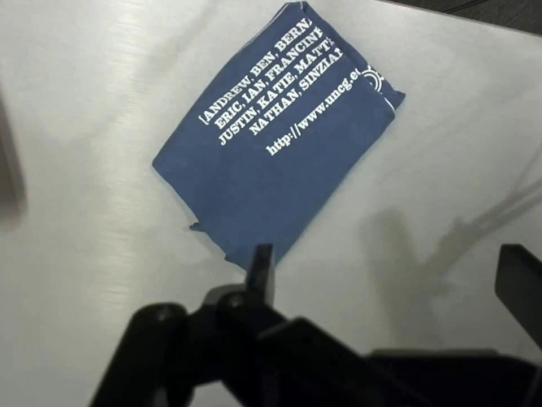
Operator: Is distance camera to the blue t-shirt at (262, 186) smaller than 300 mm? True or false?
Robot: False.
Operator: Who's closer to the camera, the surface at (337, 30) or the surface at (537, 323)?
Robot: The surface at (537, 323).
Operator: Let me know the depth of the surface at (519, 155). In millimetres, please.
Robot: Roughly 488 mm.
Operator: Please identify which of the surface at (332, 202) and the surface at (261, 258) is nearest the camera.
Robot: The surface at (261, 258).
